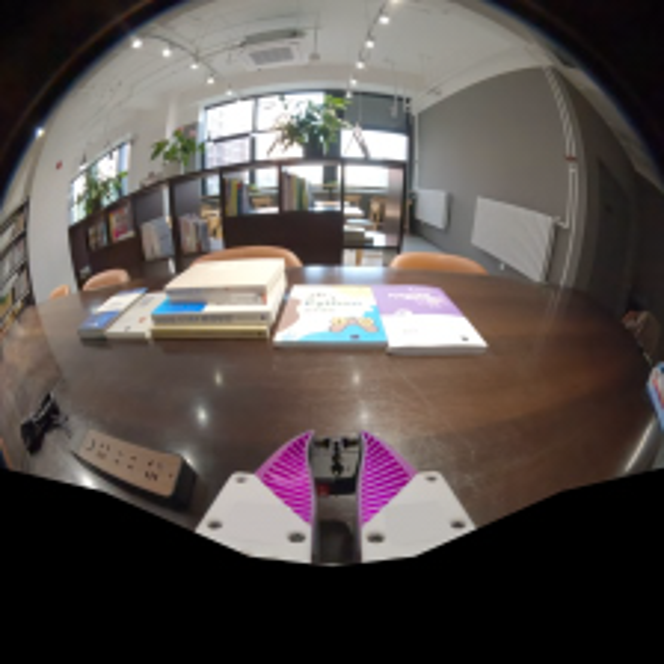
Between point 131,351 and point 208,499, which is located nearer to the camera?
point 208,499

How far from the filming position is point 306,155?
142.6 centimetres

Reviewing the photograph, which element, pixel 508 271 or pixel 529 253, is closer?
pixel 529 253

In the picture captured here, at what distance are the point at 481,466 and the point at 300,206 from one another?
1646mm

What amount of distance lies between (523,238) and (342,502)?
2.99 metres

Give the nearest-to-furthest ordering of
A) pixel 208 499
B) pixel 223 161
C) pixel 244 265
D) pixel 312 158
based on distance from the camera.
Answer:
pixel 208 499
pixel 244 265
pixel 312 158
pixel 223 161

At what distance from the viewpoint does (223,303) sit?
0.47 meters

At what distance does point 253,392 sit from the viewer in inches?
13.70

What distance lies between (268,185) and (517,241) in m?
4.87

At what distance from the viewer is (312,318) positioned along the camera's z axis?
501mm

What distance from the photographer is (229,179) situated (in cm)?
137.2

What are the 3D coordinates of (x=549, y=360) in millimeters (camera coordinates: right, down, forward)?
(465, 62, 401)

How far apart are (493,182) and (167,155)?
3.60 meters

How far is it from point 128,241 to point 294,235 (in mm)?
1413

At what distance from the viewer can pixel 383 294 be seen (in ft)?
1.96

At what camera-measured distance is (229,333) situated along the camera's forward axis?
45.7 centimetres

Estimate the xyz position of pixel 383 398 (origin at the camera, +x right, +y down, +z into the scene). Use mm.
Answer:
(70, 92, 343)

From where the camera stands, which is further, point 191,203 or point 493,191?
point 493,191

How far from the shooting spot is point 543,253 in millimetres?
1784

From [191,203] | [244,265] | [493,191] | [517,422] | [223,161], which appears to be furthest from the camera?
[223,161]

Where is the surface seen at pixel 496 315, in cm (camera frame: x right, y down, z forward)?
(41.5, -3.9, 56.2)

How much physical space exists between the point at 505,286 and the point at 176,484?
3.309ft

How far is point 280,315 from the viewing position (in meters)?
0.53
